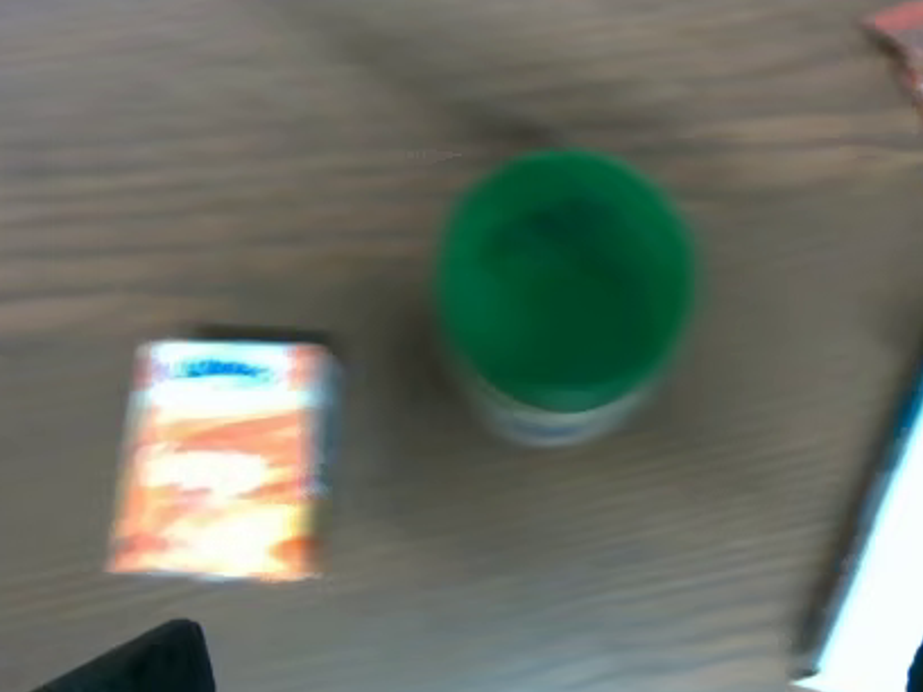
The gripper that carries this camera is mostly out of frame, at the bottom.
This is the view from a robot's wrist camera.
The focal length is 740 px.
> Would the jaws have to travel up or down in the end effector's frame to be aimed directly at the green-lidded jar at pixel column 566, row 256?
up
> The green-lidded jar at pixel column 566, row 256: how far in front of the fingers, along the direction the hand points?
112 millimeters
